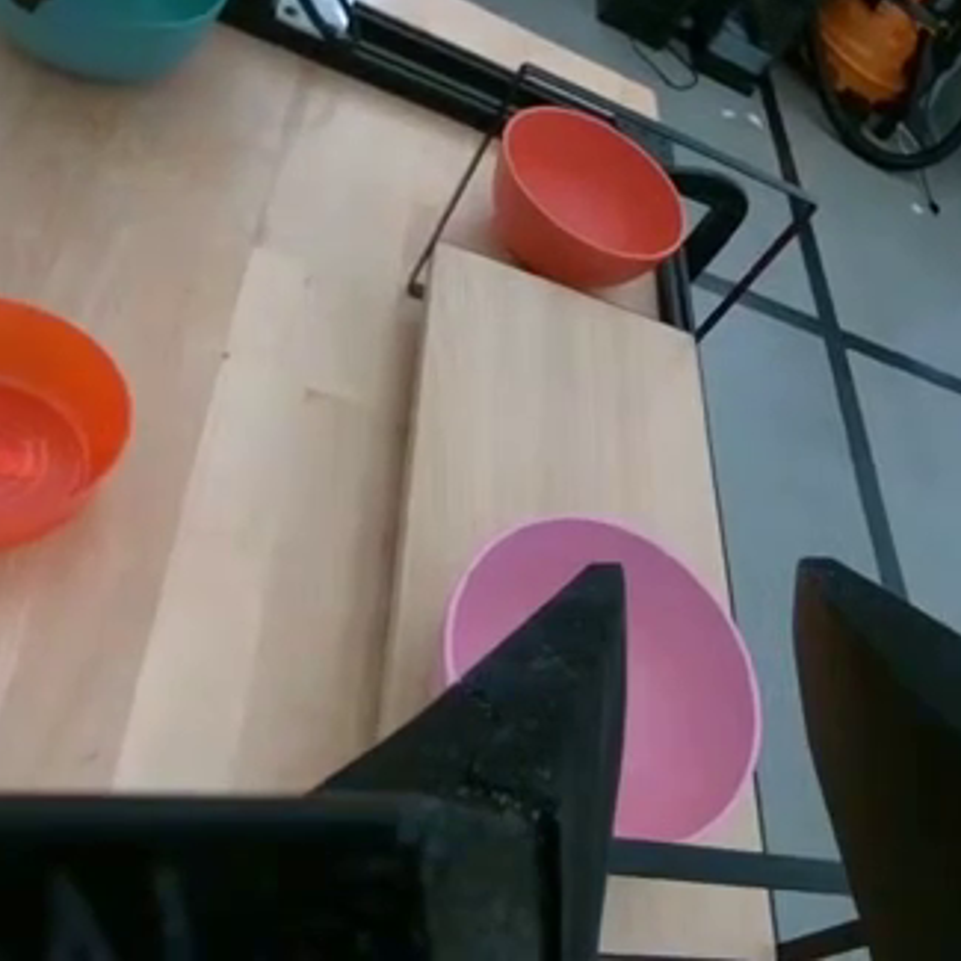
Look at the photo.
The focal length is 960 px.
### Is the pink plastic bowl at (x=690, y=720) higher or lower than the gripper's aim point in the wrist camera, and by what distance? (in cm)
21.8 centimeters down.

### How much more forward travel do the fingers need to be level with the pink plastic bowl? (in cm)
26.6 centimeters.

